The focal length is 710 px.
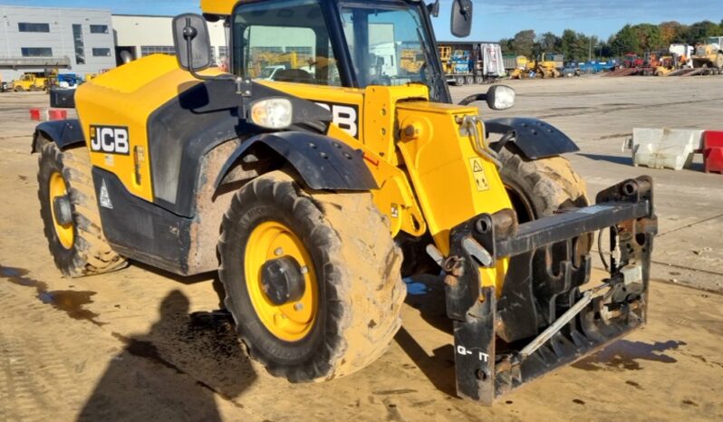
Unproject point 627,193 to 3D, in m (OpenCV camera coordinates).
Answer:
(1.55, -0.10, 4.16)

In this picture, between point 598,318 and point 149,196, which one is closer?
point 598,318

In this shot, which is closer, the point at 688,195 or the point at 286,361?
the point at 286,361

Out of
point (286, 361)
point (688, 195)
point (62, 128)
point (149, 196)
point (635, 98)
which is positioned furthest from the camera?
point (635, 98)

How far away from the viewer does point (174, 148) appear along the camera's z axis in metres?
4.80

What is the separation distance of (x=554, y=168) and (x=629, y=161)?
8.50m

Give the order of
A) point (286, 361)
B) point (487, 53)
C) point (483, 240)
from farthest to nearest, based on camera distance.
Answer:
point (487, 53)
point (286, 361)
point (483, 240)

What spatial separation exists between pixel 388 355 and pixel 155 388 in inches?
54.3

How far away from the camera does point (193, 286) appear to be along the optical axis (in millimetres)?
5812

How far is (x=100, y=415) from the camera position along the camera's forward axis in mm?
3674

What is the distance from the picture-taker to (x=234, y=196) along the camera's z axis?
417cm

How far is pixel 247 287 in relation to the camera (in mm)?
4230

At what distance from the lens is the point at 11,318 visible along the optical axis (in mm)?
5164

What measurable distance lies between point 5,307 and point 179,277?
1336 millimetres

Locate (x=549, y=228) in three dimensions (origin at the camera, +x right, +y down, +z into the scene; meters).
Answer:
(0.95, 0.09, 3.62)

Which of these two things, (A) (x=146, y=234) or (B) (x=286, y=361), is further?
(A) (x=146, y=234)

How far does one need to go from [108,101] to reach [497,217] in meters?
3.48

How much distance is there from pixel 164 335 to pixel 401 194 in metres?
1.93

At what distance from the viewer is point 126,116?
5234mm

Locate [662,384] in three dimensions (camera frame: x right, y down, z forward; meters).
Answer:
(1.69, 0.97, 3.99)

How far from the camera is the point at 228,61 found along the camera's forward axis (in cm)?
528

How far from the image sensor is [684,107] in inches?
1003

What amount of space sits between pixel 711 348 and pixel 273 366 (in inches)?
108
